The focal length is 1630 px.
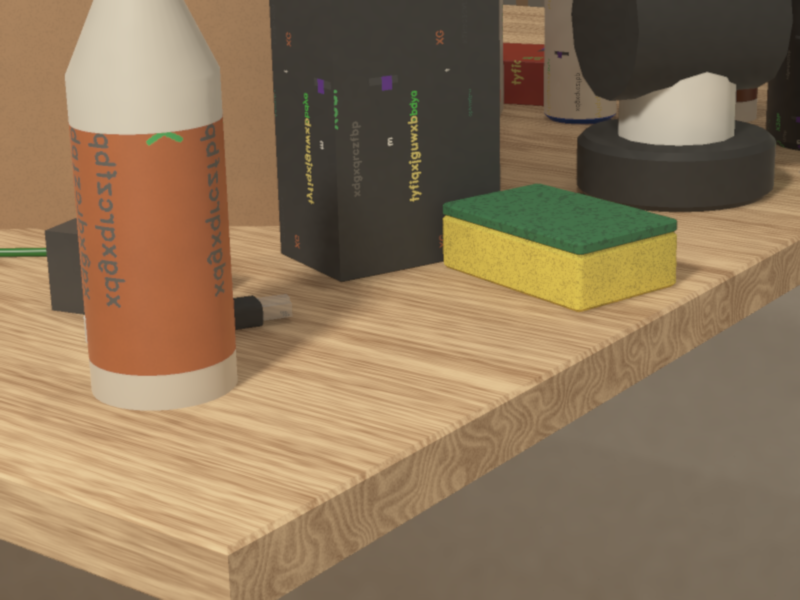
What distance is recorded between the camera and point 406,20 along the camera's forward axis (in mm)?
808

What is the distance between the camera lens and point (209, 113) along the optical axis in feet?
2.110

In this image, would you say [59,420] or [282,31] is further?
[282,31]

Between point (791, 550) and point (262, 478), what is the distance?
162.7 centimetres

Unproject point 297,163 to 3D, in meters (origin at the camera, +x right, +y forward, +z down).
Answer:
(-0.053, 0.842, -0.070)

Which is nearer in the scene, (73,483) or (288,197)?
(73,483)

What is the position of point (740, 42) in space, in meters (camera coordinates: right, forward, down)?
(0.195, 0.933, -0.147)

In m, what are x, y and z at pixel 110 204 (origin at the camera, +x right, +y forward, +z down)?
(-0.113, 0.639, -0.037)

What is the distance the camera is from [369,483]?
23.64 inches

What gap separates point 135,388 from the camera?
2.170 feet

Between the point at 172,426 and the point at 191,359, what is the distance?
3.0 centimetres

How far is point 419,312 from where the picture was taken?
777 mm

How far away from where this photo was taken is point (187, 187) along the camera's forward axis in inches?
25.24

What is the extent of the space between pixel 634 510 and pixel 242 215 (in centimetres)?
139.9

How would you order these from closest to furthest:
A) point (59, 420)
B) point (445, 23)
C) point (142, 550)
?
1. point (142, 550)
2. point (59, 420)
3. point (445, 23)

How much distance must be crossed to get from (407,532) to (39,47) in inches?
53.70

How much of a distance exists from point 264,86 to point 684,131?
0.805ft

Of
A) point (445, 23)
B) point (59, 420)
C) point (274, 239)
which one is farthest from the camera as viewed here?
point (274, 239)

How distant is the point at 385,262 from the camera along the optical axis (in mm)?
837

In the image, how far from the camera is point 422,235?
0.845m

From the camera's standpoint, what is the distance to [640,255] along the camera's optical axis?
2.577ft

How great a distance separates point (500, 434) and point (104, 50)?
220 millimetres
